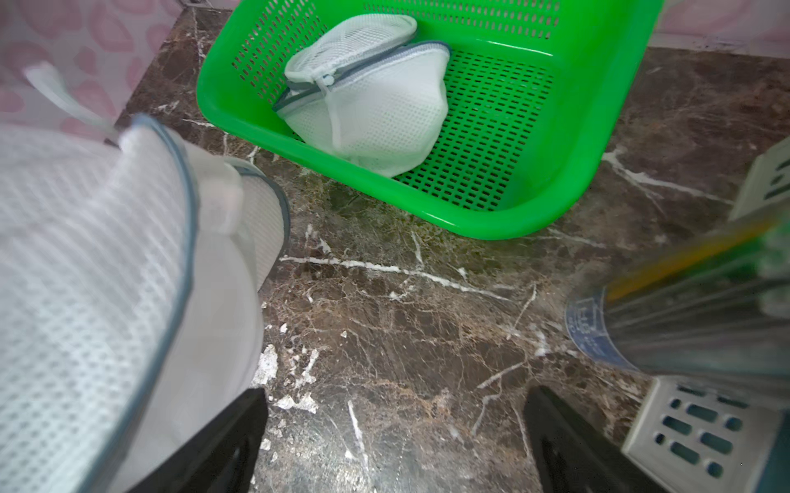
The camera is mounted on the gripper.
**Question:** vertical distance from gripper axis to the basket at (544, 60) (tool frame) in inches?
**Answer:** A correction of 4.8 in up.

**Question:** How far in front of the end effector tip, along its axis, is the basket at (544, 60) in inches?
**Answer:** Looks like 11.3 in.

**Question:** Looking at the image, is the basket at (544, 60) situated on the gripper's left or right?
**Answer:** Looks like right.

